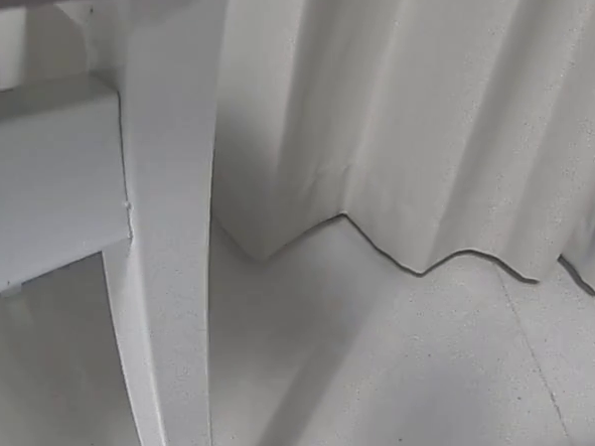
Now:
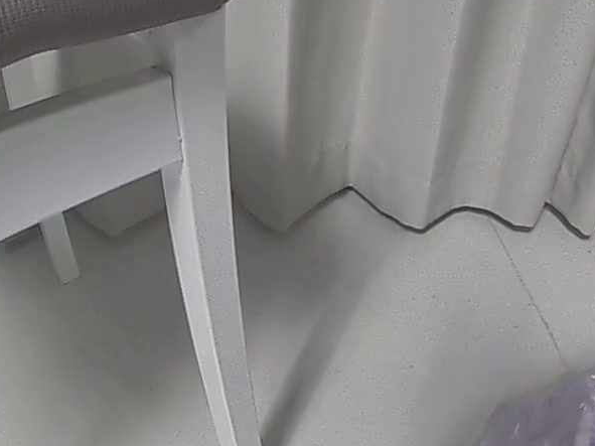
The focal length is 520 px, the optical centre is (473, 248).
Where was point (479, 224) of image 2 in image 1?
[484, 271]
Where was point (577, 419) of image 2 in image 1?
out of view
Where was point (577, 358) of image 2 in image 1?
[579, 429]
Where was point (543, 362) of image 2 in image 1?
[547, 439]
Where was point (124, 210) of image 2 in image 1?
hidden
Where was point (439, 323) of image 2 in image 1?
[434, 385]
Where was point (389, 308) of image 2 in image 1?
[378, 363]
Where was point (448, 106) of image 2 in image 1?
[471, 138]
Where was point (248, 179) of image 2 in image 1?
[229, 195]
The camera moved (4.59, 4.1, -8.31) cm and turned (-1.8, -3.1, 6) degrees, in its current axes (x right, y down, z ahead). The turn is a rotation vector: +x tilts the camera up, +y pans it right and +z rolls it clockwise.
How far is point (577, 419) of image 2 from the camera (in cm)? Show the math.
Same point in image 1: out of view, so can't triangulate
Depth by eye: about 29.0 cm
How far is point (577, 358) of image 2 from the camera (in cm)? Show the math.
Same point in image 1: (579, 429)
Lens distortion: too large to triangulate
Depth by eye: about 65.6 cm
